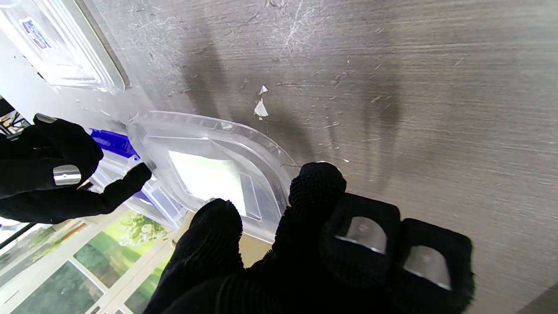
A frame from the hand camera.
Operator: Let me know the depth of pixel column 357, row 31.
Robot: Approximately 4.8 inches.
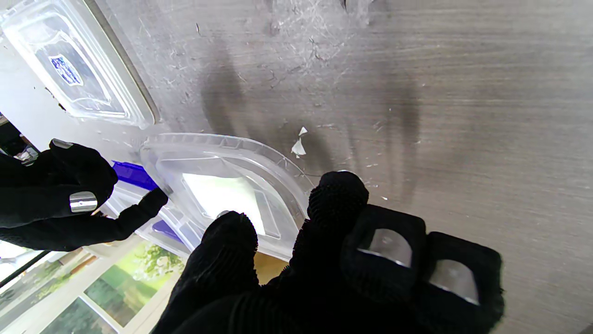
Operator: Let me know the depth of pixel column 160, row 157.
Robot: Approximately 9.6 inches.
